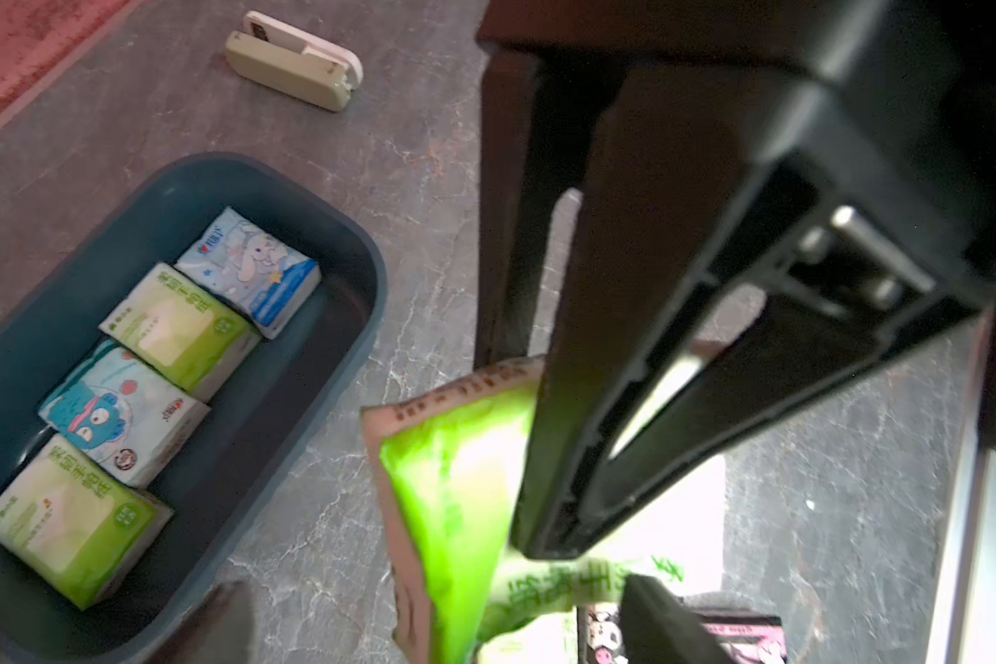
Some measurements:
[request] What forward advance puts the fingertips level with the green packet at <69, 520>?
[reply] Still 119 mm.
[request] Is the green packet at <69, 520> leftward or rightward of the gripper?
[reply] Left.
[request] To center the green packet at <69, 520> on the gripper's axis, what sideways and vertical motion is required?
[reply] It's 191 mm left and 107 mm down in the gripper's frame.
